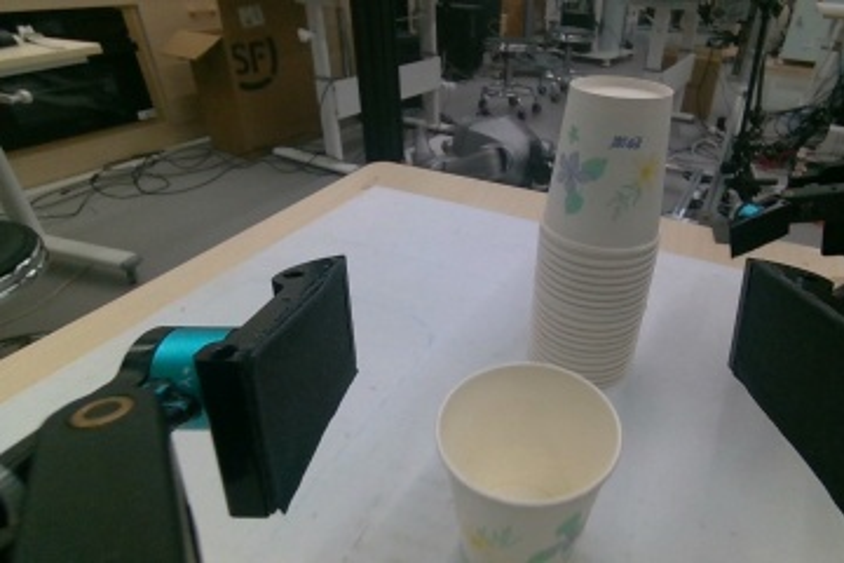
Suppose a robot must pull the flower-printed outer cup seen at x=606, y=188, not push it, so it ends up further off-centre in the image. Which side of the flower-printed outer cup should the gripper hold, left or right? Right.
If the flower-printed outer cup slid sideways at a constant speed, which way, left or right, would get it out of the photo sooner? Right.
